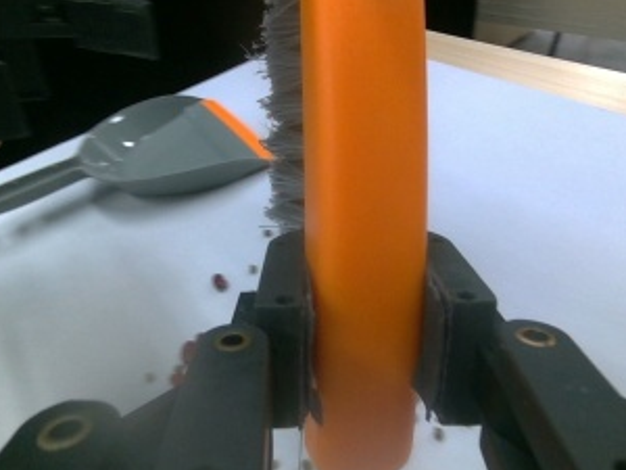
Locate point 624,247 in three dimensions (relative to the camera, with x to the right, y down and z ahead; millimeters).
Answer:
(174, 7, 250)

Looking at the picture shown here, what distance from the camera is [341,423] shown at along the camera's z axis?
87 millimetres

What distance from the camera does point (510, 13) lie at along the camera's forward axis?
4.972 ft

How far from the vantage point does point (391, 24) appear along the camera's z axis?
72mm

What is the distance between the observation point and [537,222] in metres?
0.278

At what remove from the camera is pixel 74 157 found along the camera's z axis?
1.307 feet

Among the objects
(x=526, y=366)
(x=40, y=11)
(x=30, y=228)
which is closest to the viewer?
(x=526, y=366)

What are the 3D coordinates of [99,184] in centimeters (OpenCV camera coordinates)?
(-20.1, -4.7, 42.7)

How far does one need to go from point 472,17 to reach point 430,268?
1.390 m

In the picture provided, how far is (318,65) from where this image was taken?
7.6cm

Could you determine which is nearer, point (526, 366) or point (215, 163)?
point (526, 366)

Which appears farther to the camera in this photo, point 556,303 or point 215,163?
point 215,163

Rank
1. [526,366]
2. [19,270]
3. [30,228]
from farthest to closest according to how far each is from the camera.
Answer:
[30,228] > [19,270] > [526,366]

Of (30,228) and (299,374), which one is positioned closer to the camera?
(299,374)

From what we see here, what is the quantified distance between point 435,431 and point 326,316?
144mm

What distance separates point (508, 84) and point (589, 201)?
0.171 m

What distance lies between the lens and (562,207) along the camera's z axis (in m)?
0.282

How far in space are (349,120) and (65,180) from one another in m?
0.379

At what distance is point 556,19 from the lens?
140.0 cm

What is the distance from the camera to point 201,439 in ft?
0.165

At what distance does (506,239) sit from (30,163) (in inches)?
19.14

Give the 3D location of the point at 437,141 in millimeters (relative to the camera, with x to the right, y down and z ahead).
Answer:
(100, -76, 365)

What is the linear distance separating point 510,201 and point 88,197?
0.354 metres
